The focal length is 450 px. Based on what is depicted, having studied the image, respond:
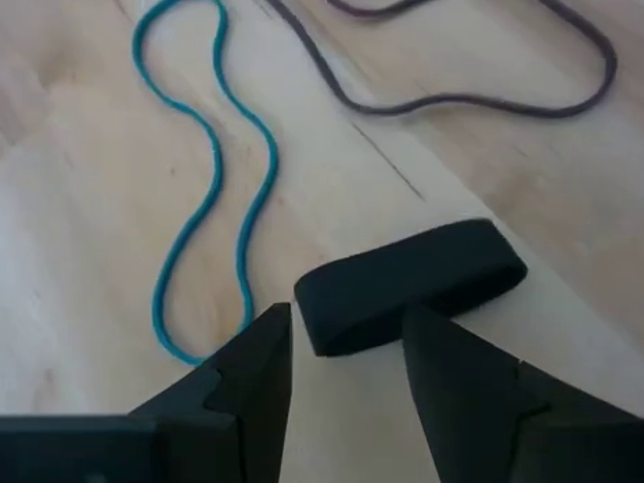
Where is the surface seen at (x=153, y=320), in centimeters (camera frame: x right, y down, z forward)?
(-5.4, 2.5, 14.1)

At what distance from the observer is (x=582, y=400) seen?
0.063 metres

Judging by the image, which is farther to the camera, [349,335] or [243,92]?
[243,92]

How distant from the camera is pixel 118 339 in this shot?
144 mm

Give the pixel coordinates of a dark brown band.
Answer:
[471, 75]

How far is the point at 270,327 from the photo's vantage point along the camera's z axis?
9.0 cm

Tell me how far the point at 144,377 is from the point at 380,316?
79 mm

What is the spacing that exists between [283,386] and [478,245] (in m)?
0.062

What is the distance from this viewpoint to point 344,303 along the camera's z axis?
11.3cm

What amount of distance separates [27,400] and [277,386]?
115mm

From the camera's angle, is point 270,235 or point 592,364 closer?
point 592,364

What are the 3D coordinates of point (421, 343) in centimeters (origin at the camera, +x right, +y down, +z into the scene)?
(2.0, 2.1, 9.2)

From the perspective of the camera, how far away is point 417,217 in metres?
0.133

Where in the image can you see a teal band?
[218,169]

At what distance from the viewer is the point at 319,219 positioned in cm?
13.9

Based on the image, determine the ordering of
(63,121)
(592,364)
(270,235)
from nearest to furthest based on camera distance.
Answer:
(592,364) → (270,235) → (63,121)

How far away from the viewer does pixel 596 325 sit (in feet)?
0.381

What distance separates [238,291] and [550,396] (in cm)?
9.5

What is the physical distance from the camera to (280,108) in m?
0.152
